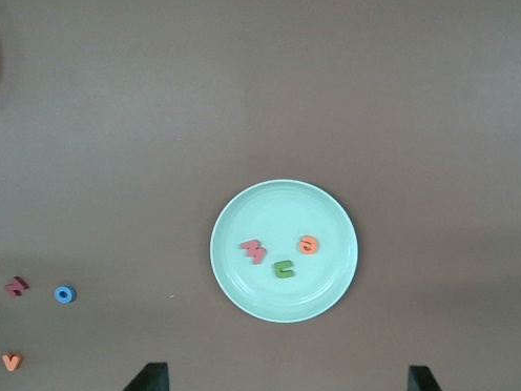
From this photo, how wide is the blue plate at (285, 276), in centimeters? No need to be exact.
Something like 20 cm.
